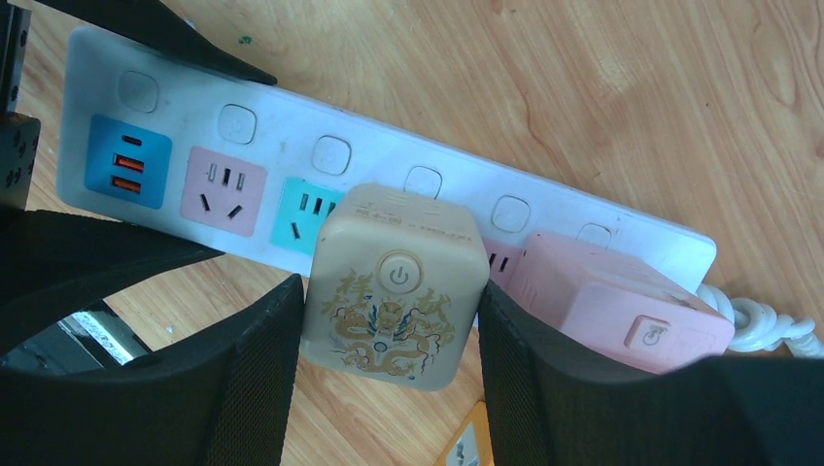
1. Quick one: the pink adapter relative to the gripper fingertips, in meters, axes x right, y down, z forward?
[0.063, -0.001, -0.014]
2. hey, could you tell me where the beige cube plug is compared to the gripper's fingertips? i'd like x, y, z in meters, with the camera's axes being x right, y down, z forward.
[0.003, -0.005, -0.019]
